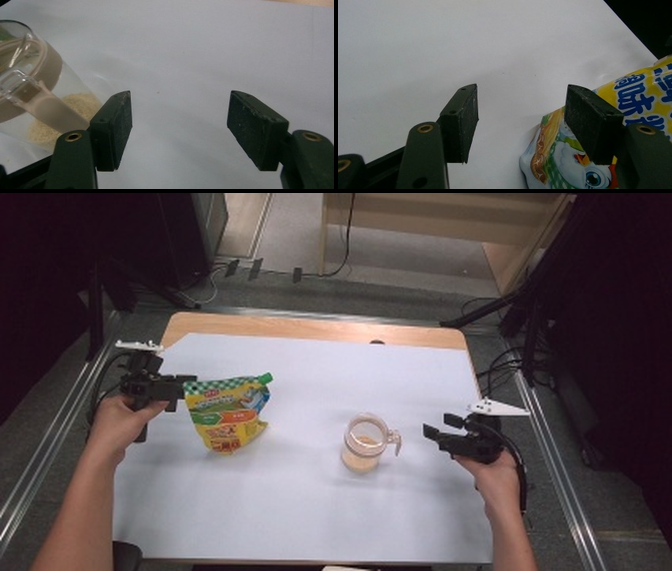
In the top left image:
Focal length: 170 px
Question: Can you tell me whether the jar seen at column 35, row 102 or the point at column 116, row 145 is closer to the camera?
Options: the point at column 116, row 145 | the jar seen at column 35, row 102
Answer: the point at column 116, row 145

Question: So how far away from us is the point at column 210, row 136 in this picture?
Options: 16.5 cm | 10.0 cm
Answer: 16.5 cm

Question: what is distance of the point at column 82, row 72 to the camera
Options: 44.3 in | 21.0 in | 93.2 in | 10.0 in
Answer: 10.0 in

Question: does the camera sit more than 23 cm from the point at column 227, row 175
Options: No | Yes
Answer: No

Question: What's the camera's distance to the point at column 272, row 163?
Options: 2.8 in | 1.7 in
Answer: 2.8 in

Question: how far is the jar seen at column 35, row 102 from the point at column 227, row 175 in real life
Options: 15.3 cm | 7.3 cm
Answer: 15.3 cm

